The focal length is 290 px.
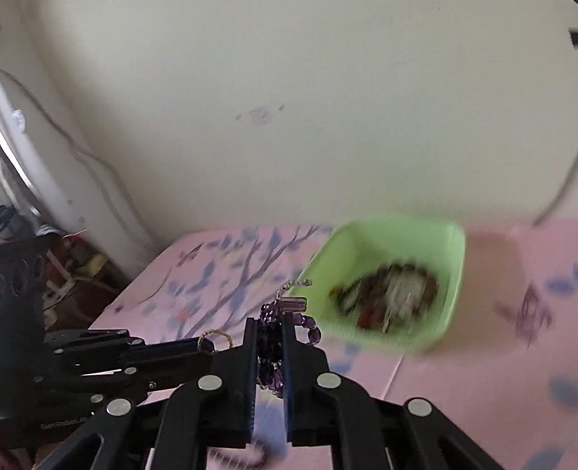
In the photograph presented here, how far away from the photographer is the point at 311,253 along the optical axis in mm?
453

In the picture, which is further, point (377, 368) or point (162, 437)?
point (377, 368)

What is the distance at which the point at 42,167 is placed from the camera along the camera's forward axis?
1.864 ft

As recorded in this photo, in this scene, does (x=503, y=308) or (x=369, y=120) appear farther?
(x=369, y=120)

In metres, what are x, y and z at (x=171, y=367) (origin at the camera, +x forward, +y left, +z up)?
(0.135, 0.062, -0.069)

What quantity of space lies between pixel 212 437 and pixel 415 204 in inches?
14.82

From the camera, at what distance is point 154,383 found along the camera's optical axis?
0.412 feet

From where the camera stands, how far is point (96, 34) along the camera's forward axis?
15.54 inches

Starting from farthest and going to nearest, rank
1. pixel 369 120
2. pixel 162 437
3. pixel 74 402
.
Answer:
1. pixel 369 120
2. pixel 74 402
3. pixel 162 437

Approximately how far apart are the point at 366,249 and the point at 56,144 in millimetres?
789

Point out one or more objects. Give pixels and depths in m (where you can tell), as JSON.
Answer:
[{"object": "dark bead string", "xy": [250, 463]}, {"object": "light green square bowl", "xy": [453, 257], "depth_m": 0.292}, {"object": "purple bead necklace", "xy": [271, 348]}]

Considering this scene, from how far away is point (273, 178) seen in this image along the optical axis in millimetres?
465

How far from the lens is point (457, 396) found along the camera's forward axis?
195 millimetres

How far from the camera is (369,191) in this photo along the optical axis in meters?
0.396

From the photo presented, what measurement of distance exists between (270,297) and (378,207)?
200 millimetres

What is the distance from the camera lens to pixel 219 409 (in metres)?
0.066

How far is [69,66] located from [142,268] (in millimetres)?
614

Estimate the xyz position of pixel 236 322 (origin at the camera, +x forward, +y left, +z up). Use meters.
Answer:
(0.387, 0.072, -0.120)
